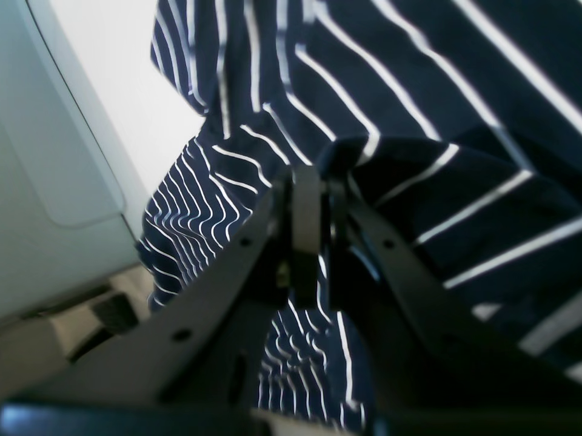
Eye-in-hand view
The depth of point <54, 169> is 60.2 centimetres.
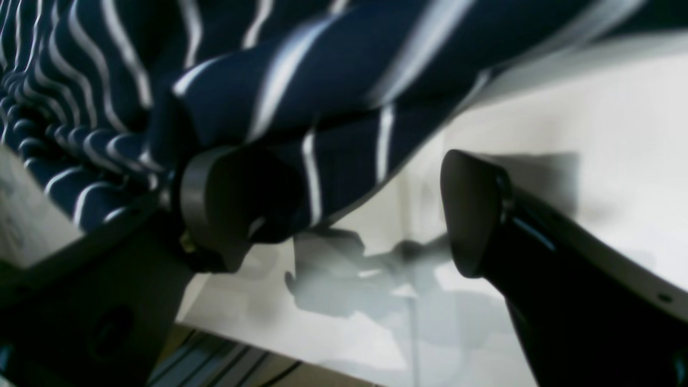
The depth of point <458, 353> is 13.7 centimetres.
